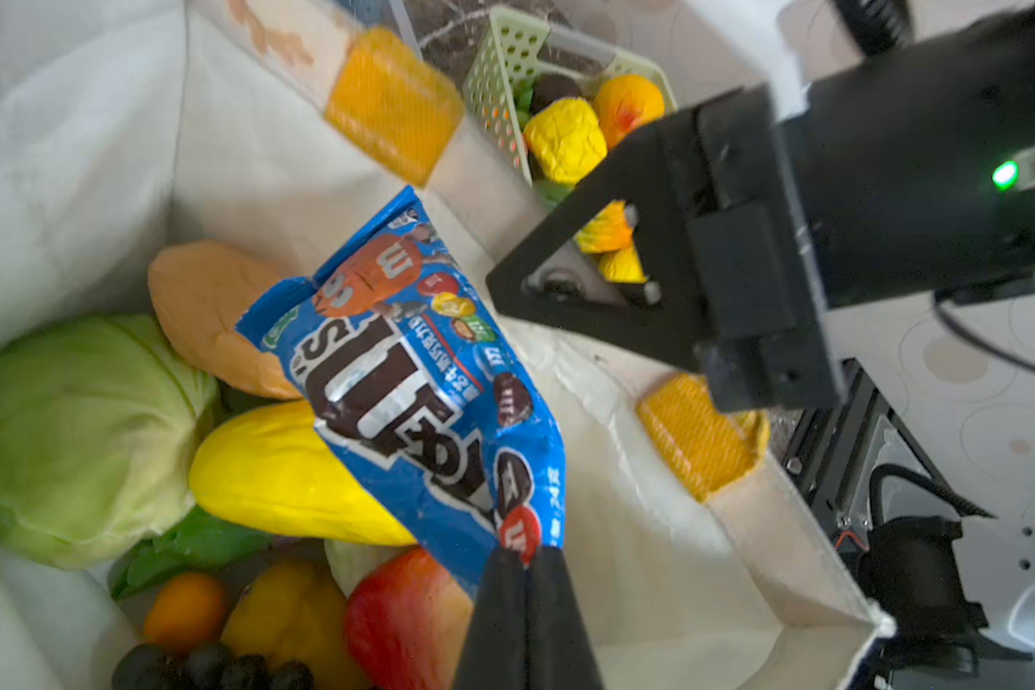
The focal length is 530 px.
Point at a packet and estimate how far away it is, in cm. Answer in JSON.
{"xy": [385, 340], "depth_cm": 12.2}
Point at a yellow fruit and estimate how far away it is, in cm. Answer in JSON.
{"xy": [563, 136], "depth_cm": 44.6}
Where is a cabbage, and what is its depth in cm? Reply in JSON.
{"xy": [82, 415], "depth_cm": 19.8}
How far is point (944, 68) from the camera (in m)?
0.113
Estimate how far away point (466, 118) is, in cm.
17.3
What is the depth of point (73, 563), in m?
0.204
